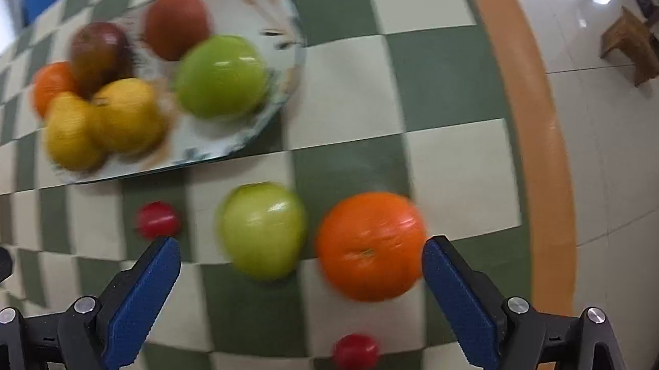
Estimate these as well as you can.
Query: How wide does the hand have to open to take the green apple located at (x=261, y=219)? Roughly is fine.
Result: ~50 mm
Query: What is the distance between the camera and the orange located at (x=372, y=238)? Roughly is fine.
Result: ~153 mm
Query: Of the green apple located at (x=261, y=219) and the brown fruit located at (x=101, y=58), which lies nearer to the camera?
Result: the green apple
